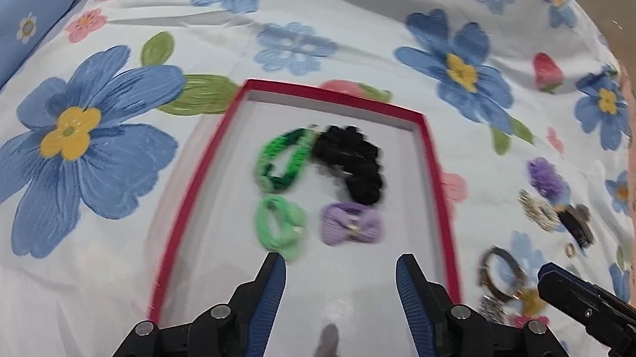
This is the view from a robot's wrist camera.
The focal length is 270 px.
Since the purple pompom at (545, 180) won't move, the lilac bow at (349, 220) must go to the right in the image to meet it.
Pushing the purple pompom at (545, 180) to the lilac bow at (349, 220) moves it, in depth from the camera, closer
